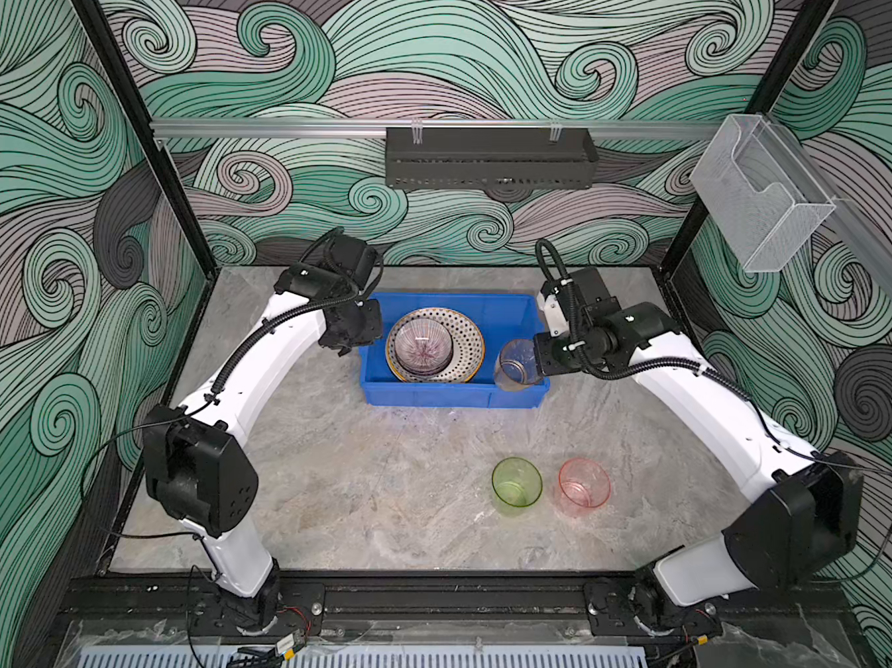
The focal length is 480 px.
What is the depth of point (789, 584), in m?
0.43
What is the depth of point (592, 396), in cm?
99.8
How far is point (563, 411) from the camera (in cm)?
97.5
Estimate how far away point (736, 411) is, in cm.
47.7
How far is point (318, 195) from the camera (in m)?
1.12
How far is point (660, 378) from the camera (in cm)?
52.6
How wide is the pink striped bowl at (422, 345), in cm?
11.3
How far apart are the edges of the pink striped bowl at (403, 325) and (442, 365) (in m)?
0.11
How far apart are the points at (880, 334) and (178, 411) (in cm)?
94.5
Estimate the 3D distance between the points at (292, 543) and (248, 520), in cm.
28.3
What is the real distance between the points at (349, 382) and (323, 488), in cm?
22.3
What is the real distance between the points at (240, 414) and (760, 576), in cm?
51.9
